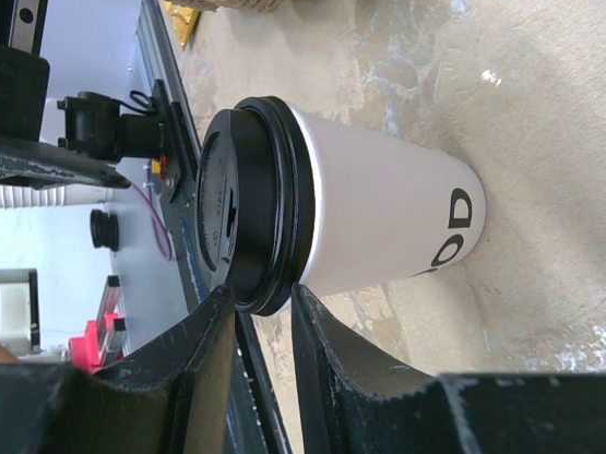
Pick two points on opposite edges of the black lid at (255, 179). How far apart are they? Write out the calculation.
Real span: about 8.0 cm
Endpoints: (255, 98), (255, 312)
Span in the image = 312 - 98 = 214 px
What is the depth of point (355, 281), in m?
0.17
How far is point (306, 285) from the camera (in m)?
0.15
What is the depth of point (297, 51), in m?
0.34
